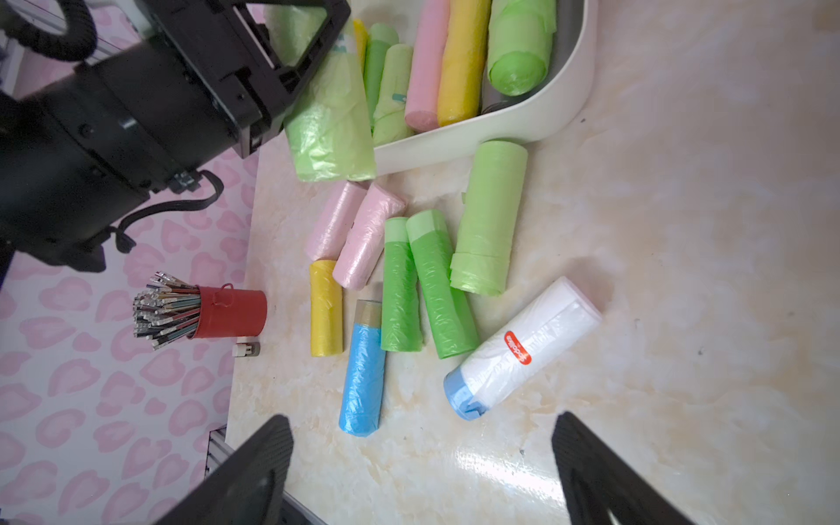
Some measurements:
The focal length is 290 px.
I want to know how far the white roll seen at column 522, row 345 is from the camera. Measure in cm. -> roughly 24.2 cm
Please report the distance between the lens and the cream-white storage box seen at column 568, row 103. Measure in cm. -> roughly 24.6 cm
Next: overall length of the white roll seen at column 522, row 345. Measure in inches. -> roughly 5.7 in
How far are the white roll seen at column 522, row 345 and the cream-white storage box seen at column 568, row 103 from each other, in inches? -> roughly 7.5 in
